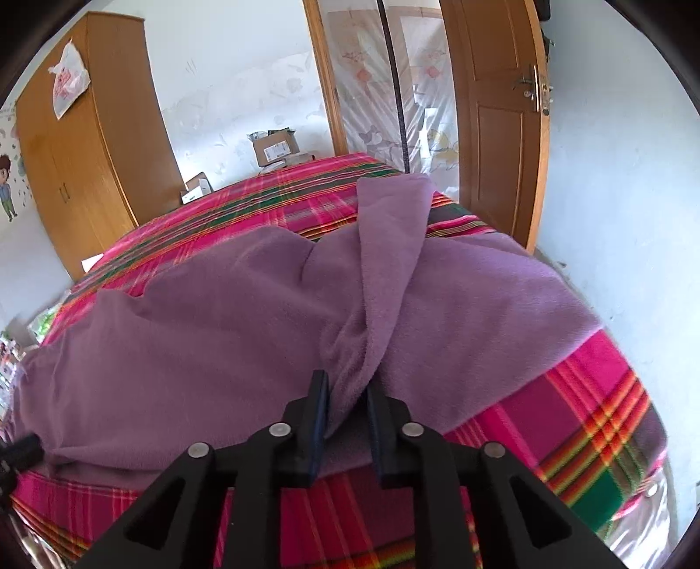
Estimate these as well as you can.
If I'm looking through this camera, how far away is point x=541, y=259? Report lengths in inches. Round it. 46 inches
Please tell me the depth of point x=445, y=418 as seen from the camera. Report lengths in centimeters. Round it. 11 centimeters
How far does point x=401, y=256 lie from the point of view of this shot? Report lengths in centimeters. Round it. 18 centimeters
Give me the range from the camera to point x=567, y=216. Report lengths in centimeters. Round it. 87 centimeters
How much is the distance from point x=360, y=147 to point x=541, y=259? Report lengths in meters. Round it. 1.29 meters
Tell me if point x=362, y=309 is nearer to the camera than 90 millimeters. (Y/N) N
